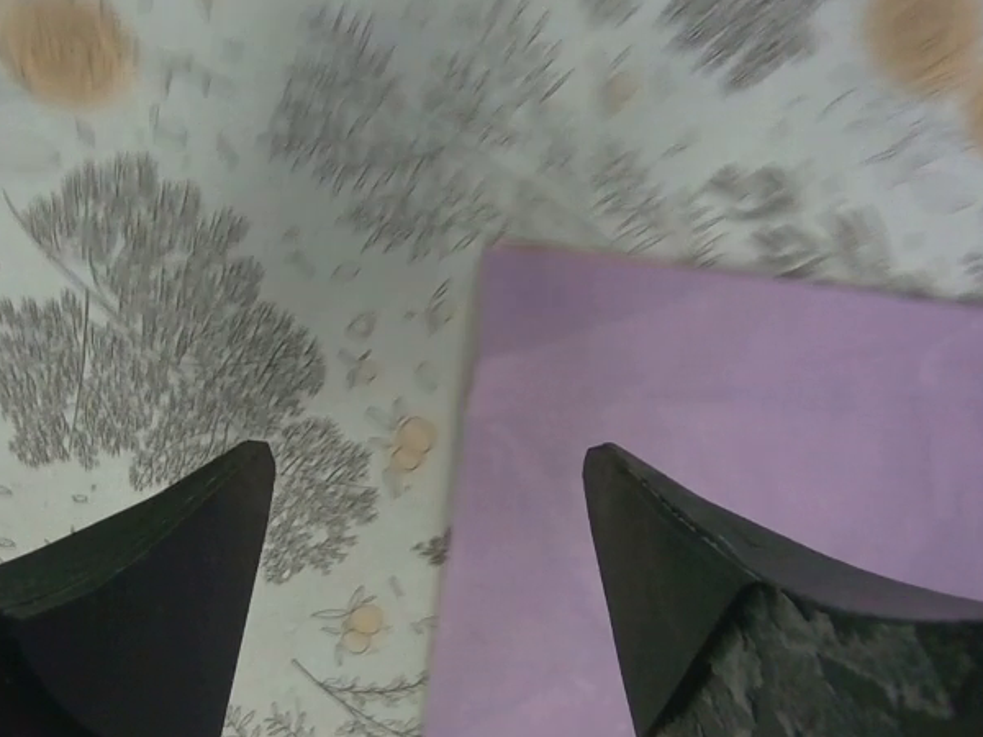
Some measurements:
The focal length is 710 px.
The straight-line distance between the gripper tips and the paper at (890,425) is 17cm.
